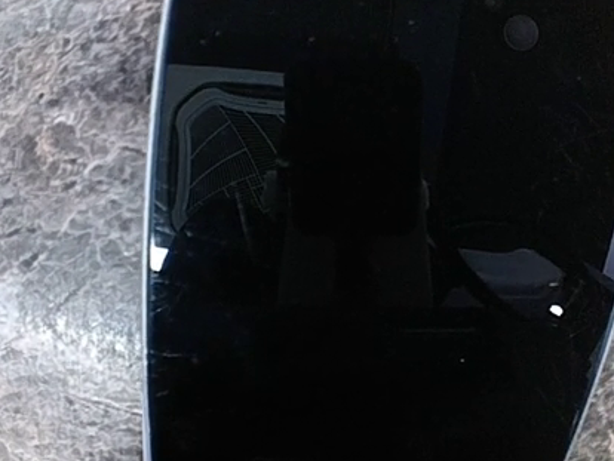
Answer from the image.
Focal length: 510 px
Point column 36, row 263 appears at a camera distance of 93 millimetres.
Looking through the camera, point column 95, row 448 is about 97 millimetres away.
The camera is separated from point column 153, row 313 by 84 millimetres.
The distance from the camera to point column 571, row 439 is 83 millimetres.
